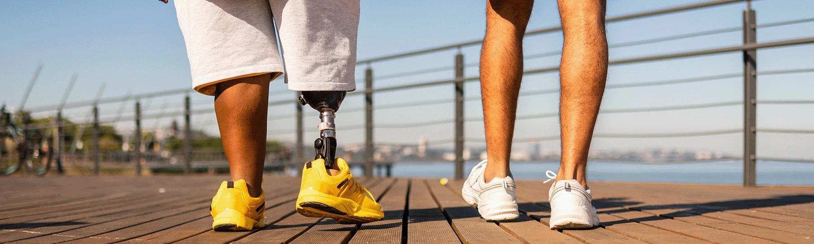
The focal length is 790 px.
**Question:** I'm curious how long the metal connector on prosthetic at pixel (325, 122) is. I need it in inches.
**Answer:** 7 inches.

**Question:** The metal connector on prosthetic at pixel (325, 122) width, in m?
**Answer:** 0.04 meters.

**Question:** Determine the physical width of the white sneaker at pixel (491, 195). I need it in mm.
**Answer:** 115 millimeters.

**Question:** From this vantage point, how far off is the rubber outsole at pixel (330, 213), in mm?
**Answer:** 1823 millimeters.

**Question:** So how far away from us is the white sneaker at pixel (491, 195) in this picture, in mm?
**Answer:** 2014 millimeters.

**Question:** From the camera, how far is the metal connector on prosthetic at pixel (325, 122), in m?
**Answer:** 1.93 meters.

